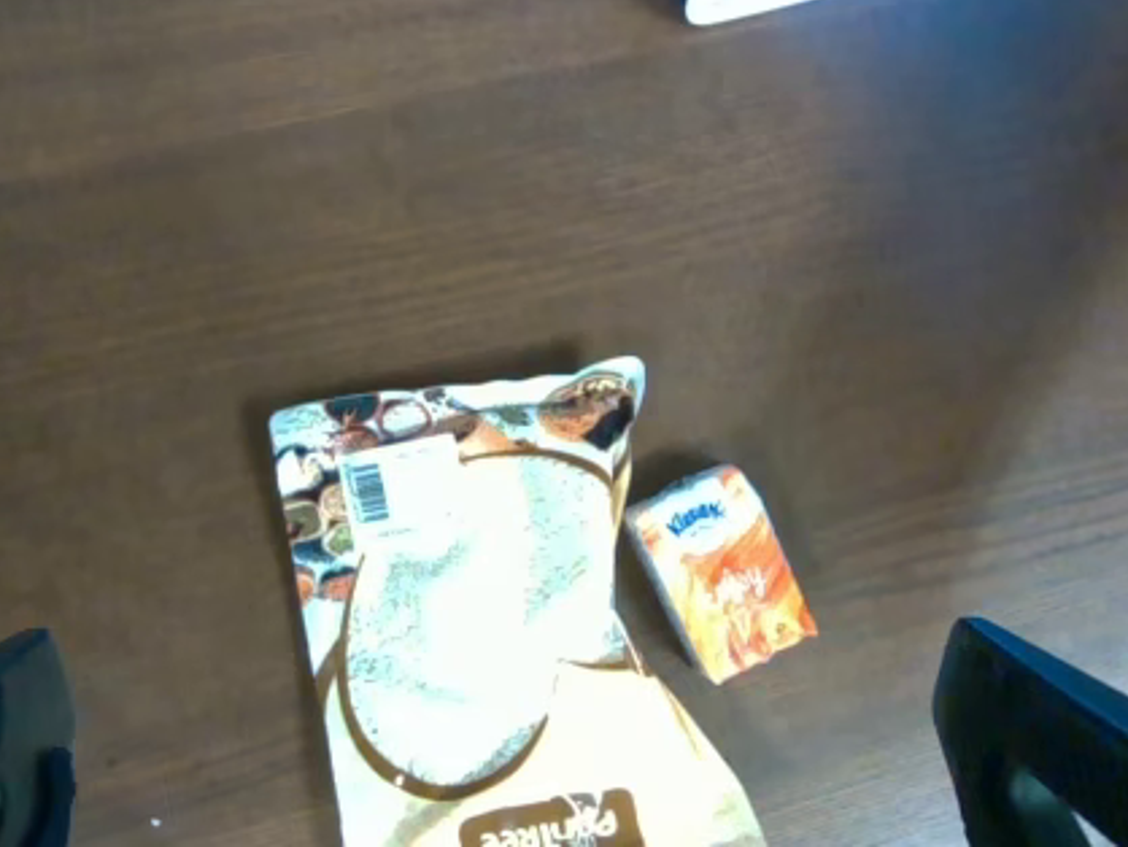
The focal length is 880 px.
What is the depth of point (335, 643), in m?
0.350
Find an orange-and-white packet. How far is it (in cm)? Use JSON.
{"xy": [702, 532], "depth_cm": 35.1}
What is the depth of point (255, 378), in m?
0.371
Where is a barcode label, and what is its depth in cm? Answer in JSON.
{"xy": [403, 478], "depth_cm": 35.8}
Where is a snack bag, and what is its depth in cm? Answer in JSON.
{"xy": [511, 737], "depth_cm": 34.1}
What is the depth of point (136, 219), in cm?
37.7
